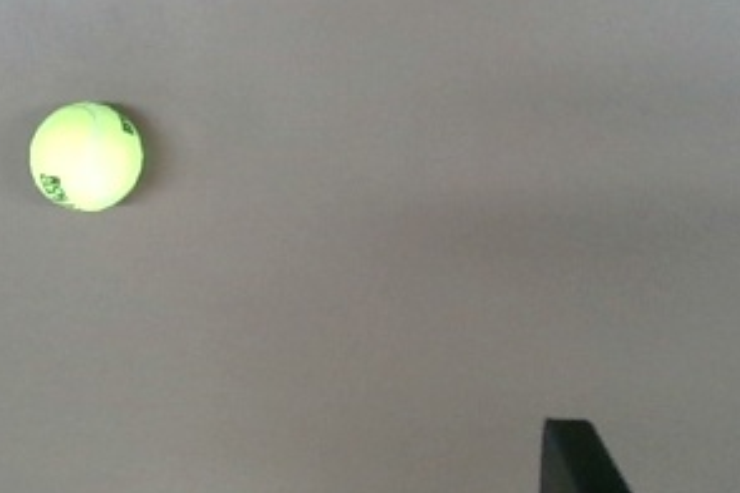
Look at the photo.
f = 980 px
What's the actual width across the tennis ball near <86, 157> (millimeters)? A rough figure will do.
Roughly 67 millimeters
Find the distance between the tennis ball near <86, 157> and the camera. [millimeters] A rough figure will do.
Roughly 592 millimeters
